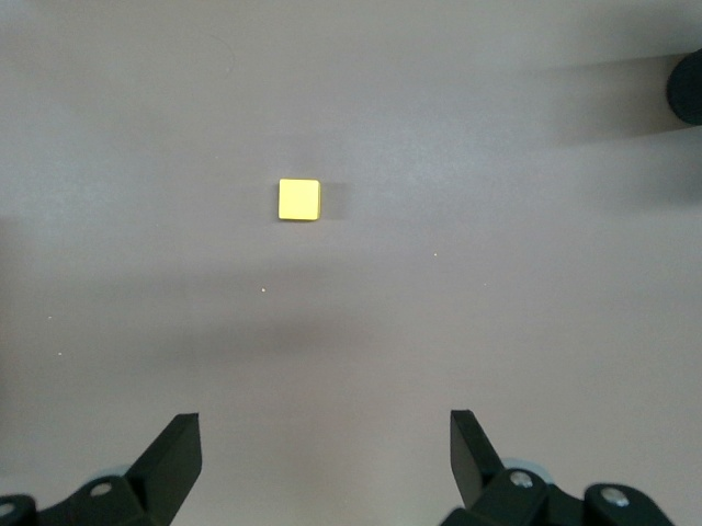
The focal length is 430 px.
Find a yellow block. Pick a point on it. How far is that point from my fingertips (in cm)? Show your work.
Where the fingertips would meet: pixel (325, 419), depth ≈ 16.4 cm
Yellow block: pixel (301, 194), depth ≈ 54.3 cm
Forward = object depth - fingertip depth = 54.3 - 16.4 = 37.9 cm
Right of the fingertips ≈ -5.6 cm
Down from the fingertips ≈ -15.0 cm
Distance = √(forward² + right² + down²) = √(37.9² + (-5.6)² + (-15.0)²) = 41.1 cm
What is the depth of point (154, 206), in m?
0.583
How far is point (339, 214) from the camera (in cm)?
58.4
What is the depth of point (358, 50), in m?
0.555
